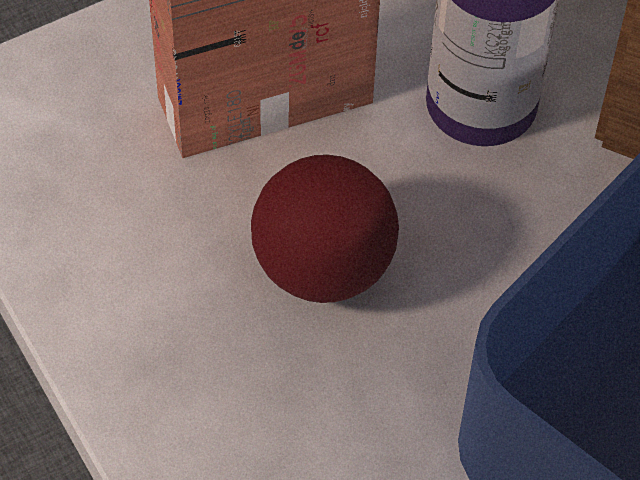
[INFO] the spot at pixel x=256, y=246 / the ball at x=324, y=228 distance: 0.038 meters
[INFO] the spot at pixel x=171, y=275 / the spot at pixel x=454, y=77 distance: 0.161 meters
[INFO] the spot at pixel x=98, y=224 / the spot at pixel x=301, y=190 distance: 0.117 meters
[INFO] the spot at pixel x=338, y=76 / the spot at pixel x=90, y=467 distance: 0.219 meters
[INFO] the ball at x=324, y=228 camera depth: 0.825 meters
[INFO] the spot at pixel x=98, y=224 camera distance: 0.897 meters
